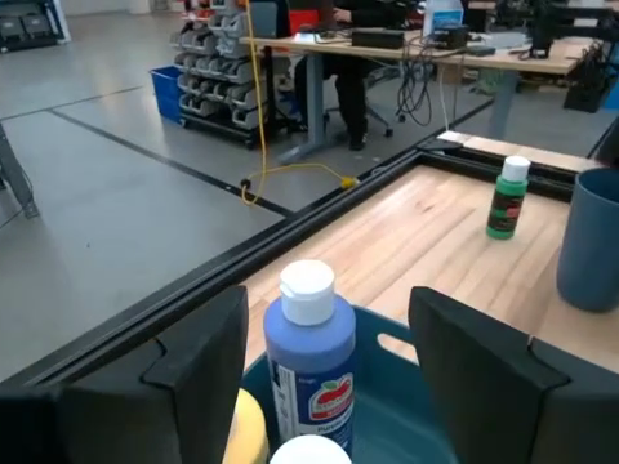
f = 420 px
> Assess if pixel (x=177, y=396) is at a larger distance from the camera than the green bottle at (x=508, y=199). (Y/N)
N
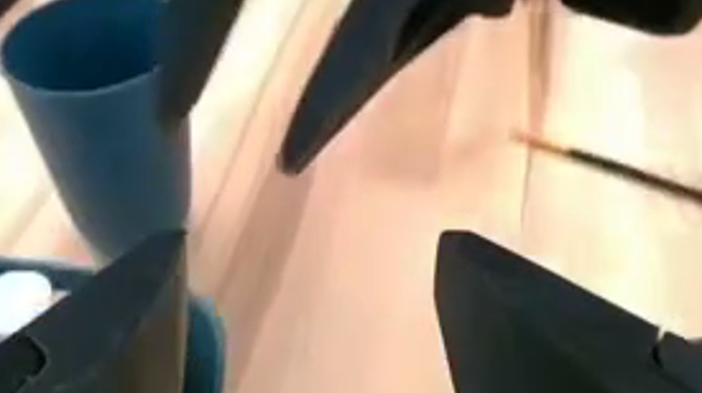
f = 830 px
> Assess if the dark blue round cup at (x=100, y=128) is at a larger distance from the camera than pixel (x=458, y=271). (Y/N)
Y
